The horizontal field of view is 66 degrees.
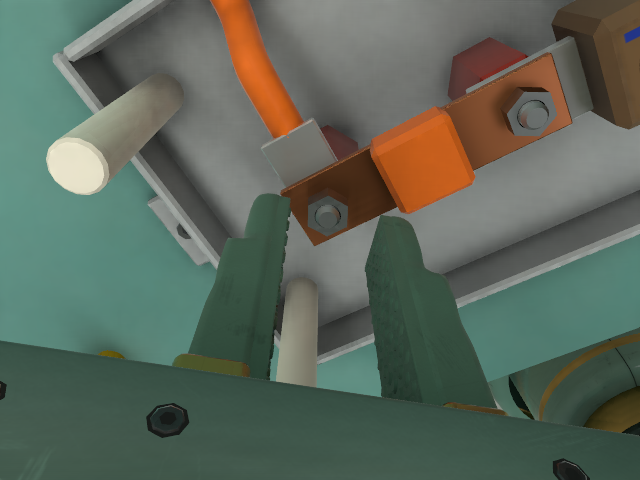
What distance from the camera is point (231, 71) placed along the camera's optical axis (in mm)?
192

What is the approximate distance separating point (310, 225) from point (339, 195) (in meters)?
0.014

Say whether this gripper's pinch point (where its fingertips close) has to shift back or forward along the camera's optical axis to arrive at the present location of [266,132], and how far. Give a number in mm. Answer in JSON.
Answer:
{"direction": "forward", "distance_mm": 52}

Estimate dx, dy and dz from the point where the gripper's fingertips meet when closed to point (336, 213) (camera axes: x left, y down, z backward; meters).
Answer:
(-0.002, -0.007, -0.006)

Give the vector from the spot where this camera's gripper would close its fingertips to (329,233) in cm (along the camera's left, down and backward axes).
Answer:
(0.0, 0.0, -1.2)

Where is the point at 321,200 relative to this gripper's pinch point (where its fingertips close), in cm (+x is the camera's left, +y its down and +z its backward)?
(0.2, -1.1, -0.6)

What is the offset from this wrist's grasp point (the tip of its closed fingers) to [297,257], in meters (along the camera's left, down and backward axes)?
(0.014, 0.010, -0.082)

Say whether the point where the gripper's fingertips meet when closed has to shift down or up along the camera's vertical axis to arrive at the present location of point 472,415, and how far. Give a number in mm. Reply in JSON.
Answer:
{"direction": "down", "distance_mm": 26}

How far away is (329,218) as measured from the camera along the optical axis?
159 millimetres

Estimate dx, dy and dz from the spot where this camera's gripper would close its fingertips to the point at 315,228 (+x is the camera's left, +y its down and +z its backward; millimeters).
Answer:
(4, -2, -11)

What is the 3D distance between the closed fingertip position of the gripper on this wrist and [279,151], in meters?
0.033

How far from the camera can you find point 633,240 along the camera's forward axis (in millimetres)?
235

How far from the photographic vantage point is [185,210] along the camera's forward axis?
0.200m

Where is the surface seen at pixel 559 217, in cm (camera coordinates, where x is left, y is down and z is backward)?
(-10.9, -1.0, -22.3)

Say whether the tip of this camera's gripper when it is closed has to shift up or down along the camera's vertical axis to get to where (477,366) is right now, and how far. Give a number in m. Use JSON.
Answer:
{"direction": "down", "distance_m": 0.027}

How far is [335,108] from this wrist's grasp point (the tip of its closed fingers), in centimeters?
6.9

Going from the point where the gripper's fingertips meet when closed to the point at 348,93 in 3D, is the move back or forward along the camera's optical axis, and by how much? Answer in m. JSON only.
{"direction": "forward", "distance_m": 0.043}

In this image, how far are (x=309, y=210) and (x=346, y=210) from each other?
1.2cm

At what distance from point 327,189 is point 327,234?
15 mm

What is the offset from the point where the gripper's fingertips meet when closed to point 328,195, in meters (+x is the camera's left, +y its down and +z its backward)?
(0.000, -0.012, -0.005)
